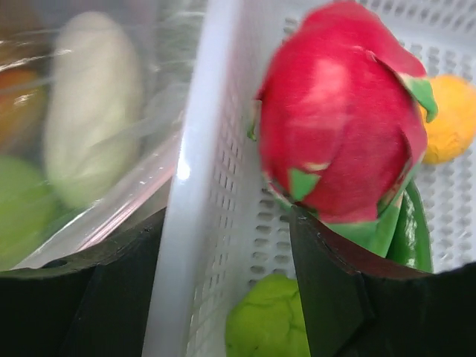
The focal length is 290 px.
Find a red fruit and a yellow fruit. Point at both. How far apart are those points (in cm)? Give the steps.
Red fruit: pixel (343, 130), depth ≈ 12.9 cm
Yellow fruit: pixel (451, 130), depth ≈ 19.6 cm
Difference across the image ≈ 9.8 cm
Depth difference = 19.6 - 12.9 = 6.7 cm
Distance = √(difference across the image² + depth difference²) = √(9.8² + 6.7²) = 11.9 cm
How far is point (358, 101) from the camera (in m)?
0.13
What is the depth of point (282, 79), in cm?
13.7
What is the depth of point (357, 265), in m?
0.08
